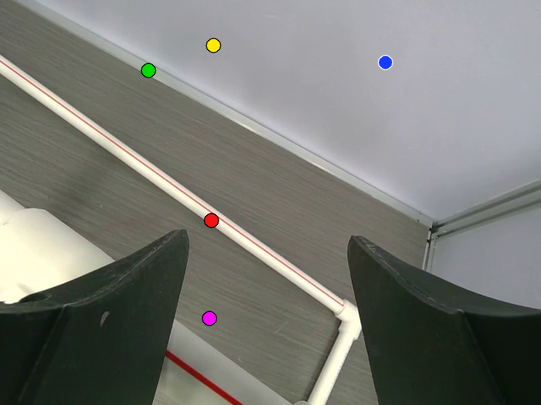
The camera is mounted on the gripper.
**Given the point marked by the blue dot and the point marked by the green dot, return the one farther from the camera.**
point marked by the green dot

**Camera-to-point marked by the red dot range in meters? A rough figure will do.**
0.54

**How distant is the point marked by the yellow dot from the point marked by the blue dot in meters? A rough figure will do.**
0.28

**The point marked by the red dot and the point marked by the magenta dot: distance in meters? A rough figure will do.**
0.15

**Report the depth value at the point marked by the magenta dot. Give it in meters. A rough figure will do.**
0.50

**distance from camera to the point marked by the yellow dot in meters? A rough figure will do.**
0.56

